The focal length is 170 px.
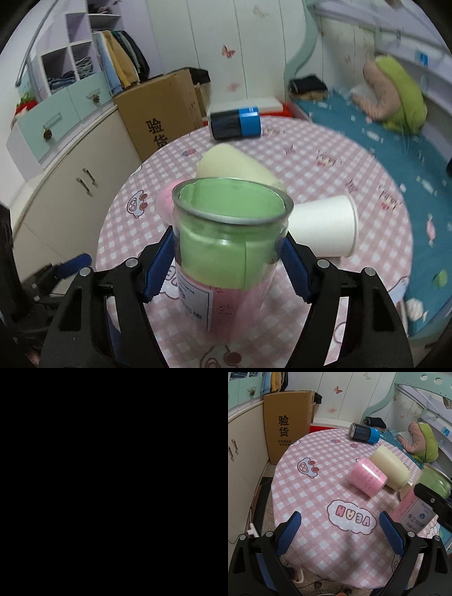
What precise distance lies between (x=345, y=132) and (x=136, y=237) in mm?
1128

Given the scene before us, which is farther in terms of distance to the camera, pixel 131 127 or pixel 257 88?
pixel 257 88

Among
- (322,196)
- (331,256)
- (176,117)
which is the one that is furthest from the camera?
(176,117)

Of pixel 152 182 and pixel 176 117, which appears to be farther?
pixel 176 117

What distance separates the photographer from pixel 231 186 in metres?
0.119

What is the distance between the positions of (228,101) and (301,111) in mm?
719

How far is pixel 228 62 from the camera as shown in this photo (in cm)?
127.7

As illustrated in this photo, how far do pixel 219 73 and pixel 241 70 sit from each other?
0.203 m

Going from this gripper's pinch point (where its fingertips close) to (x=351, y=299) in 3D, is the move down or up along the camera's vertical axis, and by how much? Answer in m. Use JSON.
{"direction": "down", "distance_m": 0.021}

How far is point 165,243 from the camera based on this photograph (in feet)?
0.309

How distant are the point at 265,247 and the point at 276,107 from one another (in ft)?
4.636

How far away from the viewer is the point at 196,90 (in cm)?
117.5

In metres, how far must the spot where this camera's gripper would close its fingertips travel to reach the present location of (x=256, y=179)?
0.081

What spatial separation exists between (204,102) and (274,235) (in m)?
1.399

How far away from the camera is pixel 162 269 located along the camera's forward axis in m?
0.084

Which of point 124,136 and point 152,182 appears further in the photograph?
point 124,136

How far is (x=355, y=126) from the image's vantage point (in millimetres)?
873

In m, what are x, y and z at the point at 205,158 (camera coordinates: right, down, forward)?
(-0.027, -0.033, 0.225)

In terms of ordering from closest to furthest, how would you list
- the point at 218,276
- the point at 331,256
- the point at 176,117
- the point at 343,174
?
the point at 218,276, the point at 331,256, the point at 343,174, the point at 176,117

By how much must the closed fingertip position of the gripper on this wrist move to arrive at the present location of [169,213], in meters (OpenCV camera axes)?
(-0.068, -0.001, 0.071)

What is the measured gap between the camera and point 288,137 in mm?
363

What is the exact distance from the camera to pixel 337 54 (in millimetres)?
1070

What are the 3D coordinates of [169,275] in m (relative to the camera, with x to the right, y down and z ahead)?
(-0.072, 0.115, 0.190)

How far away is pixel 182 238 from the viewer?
89 millimetres

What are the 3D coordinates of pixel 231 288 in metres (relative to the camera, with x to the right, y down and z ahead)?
(0.003, 0.058, 0.086)

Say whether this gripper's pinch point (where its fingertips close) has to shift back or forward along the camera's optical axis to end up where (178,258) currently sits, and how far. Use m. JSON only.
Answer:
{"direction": "back", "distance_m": 0.033}

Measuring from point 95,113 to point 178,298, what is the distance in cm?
114.3
